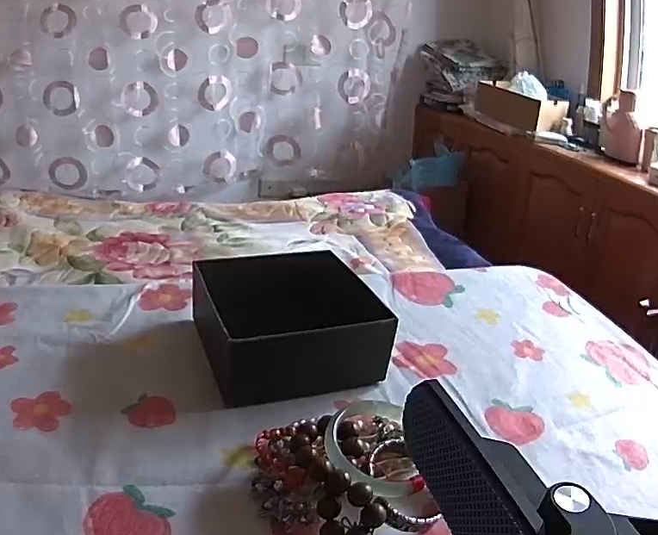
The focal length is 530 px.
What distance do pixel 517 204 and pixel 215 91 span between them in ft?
4.22

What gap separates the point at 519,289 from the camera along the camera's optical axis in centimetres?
58.4

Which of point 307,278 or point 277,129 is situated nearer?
point 307,278

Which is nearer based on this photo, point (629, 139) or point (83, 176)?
point (629, 139)

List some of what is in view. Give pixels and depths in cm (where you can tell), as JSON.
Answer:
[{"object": "open black box", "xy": [290, 326]}, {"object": "flowered quilt", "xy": [158, 236], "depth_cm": 129.2}]

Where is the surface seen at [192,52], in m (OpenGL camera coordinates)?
(-0.526, 0.879, -1.981)

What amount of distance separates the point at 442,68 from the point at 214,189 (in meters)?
1.17

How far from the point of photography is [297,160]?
232.1 cm

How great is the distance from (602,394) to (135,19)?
2046 millimetres

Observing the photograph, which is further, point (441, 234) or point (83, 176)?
point (83, 176)

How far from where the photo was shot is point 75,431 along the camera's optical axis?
1.007ft

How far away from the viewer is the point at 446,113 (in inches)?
88.63

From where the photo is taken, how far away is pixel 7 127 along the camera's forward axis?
1806mm

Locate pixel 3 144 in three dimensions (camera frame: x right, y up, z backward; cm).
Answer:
(-131.1, 50.7, -182.5)

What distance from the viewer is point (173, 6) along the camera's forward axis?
1.87 m

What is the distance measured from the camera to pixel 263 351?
0.34 m

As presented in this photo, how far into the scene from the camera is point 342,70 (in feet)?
7.27

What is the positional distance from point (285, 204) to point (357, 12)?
1.11m
